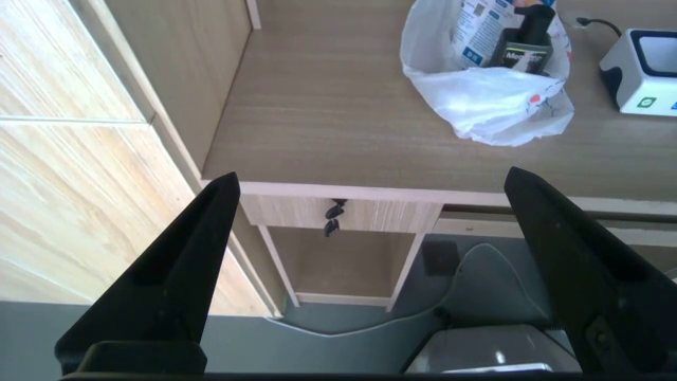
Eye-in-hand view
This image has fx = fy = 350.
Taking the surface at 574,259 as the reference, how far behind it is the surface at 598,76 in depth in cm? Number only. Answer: 46.4
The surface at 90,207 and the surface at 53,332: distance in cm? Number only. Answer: 93.8
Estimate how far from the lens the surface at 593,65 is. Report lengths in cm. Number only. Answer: 57.3
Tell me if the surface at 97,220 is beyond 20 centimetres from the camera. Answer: Yes
